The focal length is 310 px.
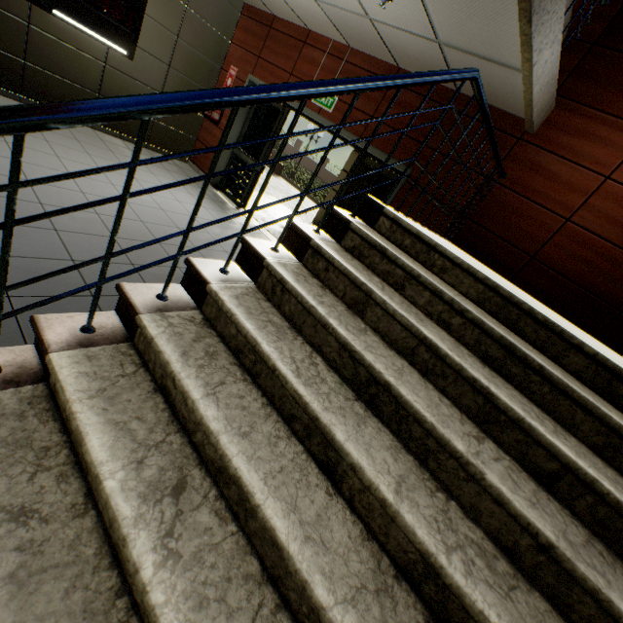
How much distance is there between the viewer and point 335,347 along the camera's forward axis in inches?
58.9

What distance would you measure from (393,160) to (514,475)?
14.4 ft

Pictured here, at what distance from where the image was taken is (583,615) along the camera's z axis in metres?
1.00

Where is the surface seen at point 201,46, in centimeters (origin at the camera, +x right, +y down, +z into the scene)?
(-217, -520, 611)

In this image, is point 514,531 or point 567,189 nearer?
point 514,531

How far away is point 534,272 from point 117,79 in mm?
7434

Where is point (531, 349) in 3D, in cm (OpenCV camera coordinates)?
(116, 20, 165)

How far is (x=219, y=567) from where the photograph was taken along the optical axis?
3.12 ft

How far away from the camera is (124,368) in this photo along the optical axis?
132 cm

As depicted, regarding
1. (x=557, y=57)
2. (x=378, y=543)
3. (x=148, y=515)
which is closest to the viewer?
(x=148, y=515)

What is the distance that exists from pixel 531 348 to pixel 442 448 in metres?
0.89

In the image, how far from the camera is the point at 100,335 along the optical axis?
1.40m

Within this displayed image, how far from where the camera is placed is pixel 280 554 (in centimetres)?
93

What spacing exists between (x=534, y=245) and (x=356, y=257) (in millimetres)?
2859

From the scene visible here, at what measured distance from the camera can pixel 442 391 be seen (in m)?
1.50

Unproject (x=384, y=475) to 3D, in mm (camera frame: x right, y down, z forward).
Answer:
(264, 588, 1117)

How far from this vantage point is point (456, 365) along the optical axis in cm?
143

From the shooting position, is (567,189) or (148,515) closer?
(148,515)

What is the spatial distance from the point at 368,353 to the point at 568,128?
394cm

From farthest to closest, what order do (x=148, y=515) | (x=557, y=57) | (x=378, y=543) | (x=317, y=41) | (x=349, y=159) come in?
(x=349, y=159) → (x=317, y=41) → (x=557, y=57) → (x=378, y=543) → (x=148, y=515)

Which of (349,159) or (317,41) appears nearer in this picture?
(317,41)

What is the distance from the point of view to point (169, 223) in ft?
14.3

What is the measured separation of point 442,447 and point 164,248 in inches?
142
